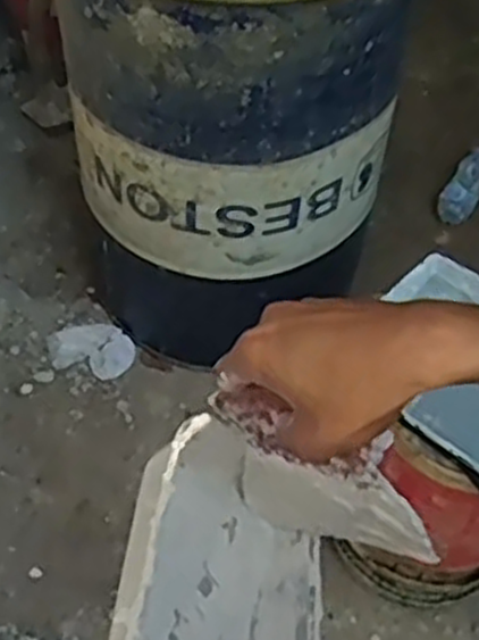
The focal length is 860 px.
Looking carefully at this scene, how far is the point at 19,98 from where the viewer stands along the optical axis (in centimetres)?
244.1

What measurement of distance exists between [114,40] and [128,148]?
0.718 ft

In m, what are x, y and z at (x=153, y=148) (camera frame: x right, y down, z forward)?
(-0.134, -0.268, 1.327)

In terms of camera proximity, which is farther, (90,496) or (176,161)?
(90,496)

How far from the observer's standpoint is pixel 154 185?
55.53 inches

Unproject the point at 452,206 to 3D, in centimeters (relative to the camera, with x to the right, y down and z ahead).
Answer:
(52.9, -28.3, 212.6)

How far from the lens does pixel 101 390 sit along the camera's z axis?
181.9 cm

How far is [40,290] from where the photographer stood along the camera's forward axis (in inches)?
78.24

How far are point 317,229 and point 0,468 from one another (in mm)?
767

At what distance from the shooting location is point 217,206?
4.608ft

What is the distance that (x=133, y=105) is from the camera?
4.124 feet

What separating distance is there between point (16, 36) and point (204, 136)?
4.733 ft

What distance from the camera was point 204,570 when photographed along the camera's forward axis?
0.518 m

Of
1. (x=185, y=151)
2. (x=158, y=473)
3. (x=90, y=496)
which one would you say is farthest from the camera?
(x=90, y=496)

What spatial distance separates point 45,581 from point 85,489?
0.586 feet

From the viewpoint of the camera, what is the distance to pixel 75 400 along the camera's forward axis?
180.4 centimetres

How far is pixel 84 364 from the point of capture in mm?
1846

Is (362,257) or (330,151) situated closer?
(330,151)

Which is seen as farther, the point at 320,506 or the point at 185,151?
the point at 185,151

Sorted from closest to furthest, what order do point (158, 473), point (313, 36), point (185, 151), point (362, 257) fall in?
point (158, 473)
point (313, 36)
point (185, 151)
point (362, 257)

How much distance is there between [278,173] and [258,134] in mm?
96

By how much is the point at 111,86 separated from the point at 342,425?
0.973 meters

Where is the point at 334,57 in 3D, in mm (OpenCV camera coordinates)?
(135, -372, 1190)
